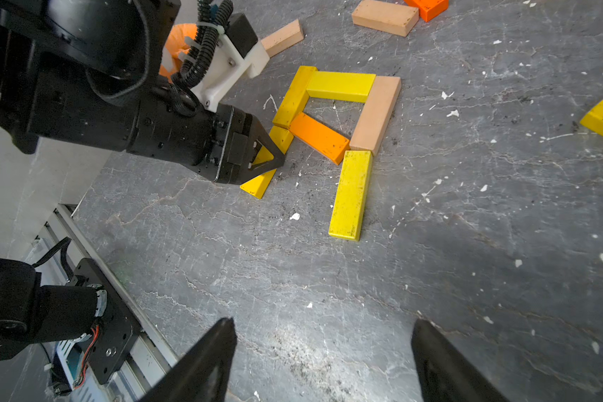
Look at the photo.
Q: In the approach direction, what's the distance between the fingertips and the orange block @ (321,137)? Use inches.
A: 8.7 inches
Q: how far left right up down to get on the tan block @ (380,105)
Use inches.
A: right by 2.3 inches / up by 2.1 inches
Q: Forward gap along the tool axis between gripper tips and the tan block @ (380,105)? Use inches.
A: 8.7 inches
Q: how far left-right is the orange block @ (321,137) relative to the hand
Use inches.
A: left by 0.3 inches
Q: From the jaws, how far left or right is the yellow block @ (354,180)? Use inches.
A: right by 1.1 inches
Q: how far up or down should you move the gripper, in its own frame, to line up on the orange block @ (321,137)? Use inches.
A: up by 0.7 inches
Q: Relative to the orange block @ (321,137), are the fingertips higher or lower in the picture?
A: lower
